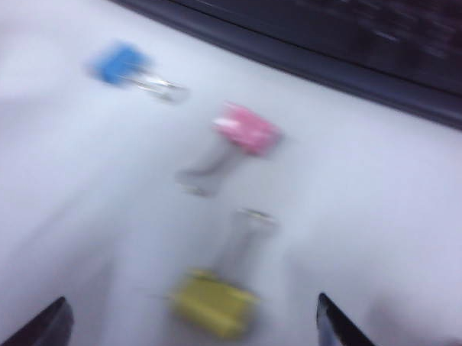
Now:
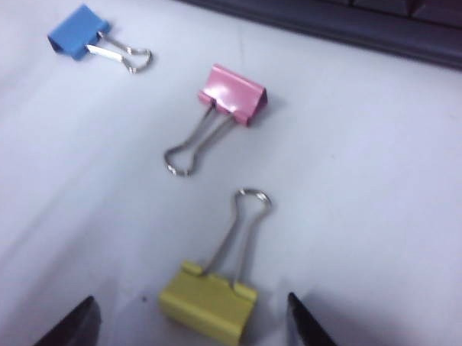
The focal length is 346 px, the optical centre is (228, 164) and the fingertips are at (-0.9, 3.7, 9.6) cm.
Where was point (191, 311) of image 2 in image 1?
[197, 309]
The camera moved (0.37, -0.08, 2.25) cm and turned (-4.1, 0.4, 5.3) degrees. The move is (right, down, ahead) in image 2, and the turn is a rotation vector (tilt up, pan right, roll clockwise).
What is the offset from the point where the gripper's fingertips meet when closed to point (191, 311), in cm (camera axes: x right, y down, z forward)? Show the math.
In image 1: (197, 309)
Lens distortion: small
Without the rotation = (197, 309) rotated by (4.1, -0.4, -5.3) degrees = (207, 283)
Parallax in y = 283 - 311 = -28 px
Pixels from centre = 283 - 164 = 119 px
Depth = (focal length * move down - pixels from centre * move ahead) / parallax = (346 * (-0.08) - 119 * 2.25) / (-28) = (-27.68 - 267.75) / (-28) = -295.43 / (-28) = 10.6 cm
Right of the camera = (x - centre x) * depth / focal length = (191 - 228) * 10.6 / 346 = -1.1 cm
Down from the camera = (y - centre y) * depth / focal length = (311 - 164) * 10.6 / 346 = 4.5 cm
From the fingertips = (right, down, depth) - fingertips = (-1.1, 4.5, 10.6) - (-0.9, 3.7, 9.6) = (-0.2, 0.8, 1.0) cm
Between the fingers? maybe
